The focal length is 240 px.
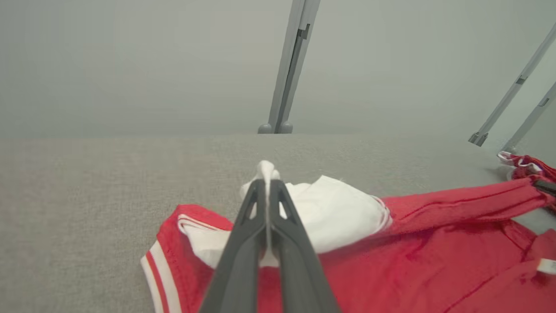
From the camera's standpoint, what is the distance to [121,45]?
0.484 m

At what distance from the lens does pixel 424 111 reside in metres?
0.920

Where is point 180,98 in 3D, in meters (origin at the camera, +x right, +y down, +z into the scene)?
(-0.235, -0.140, 0.587)

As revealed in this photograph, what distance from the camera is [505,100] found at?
1.019m

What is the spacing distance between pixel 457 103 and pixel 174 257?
3.740ft

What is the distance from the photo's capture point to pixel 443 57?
0.798 meters

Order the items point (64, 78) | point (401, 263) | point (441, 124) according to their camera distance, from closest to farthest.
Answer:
1. point (401, 263)
2. point (64, 78)
3. point (441, 124)

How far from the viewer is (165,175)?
0.266m

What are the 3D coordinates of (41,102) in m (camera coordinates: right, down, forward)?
(-0.495, -0.115, 0.483)

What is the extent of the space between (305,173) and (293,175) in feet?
0.066

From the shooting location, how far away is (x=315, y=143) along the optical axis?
40.1 centimetres

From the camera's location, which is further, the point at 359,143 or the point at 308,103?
the point at 308,103

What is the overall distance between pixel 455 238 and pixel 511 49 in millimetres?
1037

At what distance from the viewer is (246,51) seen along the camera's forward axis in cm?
58.0

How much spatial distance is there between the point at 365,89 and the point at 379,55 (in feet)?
0.336

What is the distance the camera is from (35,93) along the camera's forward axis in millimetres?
470

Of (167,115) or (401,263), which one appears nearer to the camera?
(401,263)

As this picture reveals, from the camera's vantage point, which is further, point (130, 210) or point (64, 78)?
point (64, 78)

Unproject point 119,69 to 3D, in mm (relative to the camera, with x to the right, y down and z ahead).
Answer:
(-336, -185, 506)

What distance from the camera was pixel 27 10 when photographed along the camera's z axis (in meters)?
0.400

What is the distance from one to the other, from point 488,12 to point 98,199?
1.101 m

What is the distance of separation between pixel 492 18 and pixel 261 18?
0.768 meters

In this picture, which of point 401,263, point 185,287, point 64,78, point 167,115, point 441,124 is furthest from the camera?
point 441,124
